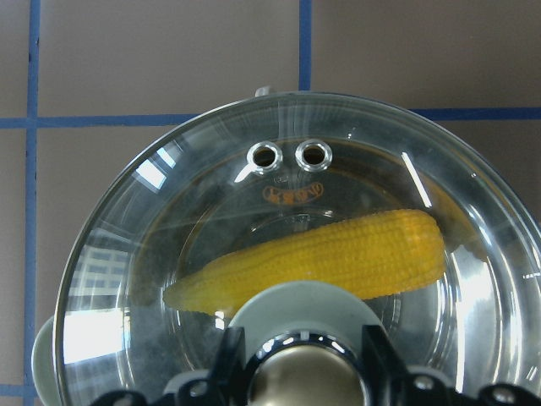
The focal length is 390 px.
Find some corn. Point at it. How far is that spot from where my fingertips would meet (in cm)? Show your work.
Where the fingertips would meet: at (302, 347), depth ≈ 16.0 cm
Corn: at (385, 253), depth ≈ 22.8 cm
Ahead = object depth - fingertip depth = 22.8 - 16.0 = 6.8 cm
Right of the fingertips ≈ 5.4 cm
Down from the fingertips ≈ -2.9 cm
Total distance = √(ahead² + right² + down²) = √(6.8² + 5.4² + (-2.9)²) = 9.2 cm
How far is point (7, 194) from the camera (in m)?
0.347
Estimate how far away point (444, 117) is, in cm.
32.2
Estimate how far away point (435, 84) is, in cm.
32.3
